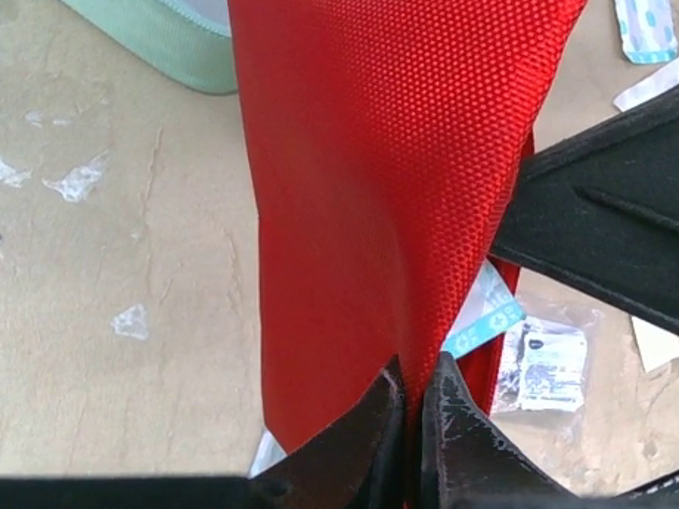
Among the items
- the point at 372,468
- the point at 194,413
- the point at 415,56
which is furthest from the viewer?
the point at 194,413

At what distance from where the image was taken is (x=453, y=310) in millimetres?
114

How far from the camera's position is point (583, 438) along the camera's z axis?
1.339 feet

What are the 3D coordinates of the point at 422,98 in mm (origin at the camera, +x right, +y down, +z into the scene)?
(15, -28, 112)

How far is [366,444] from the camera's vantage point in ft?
0.305

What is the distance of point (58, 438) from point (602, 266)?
0.264m

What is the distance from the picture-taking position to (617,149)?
5.64 inches

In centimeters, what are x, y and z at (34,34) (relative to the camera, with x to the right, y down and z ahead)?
(-13.5, -9.9, 31.5)

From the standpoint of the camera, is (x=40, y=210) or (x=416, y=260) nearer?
(x=416, y=260)

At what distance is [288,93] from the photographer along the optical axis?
15.3 cm

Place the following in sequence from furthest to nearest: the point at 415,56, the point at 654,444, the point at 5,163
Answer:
the point at 654,444, the point at 5,163, the point at 415,56

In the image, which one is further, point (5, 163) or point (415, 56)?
point (5, 163)

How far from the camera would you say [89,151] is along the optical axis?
321 millimetres

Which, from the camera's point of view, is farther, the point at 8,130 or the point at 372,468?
the point at 8,130

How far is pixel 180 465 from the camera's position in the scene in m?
0.330

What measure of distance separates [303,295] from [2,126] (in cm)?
19.1

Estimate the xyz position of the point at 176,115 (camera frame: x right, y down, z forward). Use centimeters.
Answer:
(-7.8, -6.9, 33.3)

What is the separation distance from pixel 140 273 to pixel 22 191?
0.061 metres

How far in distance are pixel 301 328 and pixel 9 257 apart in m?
0.172

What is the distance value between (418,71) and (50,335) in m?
0.257

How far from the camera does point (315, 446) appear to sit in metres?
0.094

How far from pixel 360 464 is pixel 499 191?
5.1 cm

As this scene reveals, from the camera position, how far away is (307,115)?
14.7cm
